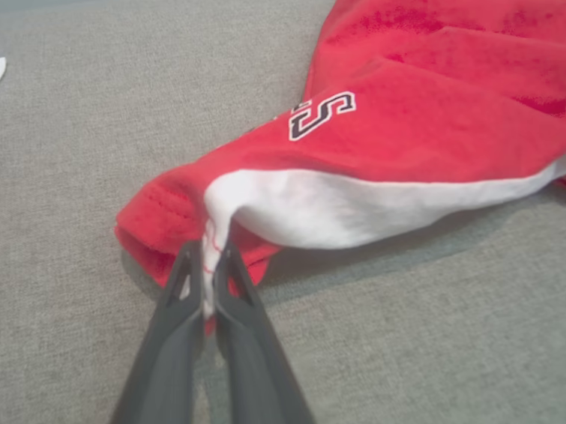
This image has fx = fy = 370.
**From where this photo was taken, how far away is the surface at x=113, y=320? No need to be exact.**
13 centimeters.

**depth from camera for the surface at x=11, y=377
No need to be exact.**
11 centimeters.

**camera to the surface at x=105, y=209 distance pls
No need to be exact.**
16 centimeters.

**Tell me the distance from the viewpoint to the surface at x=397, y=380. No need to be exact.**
14 centimeters.

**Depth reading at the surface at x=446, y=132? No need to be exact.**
15 centimeters.

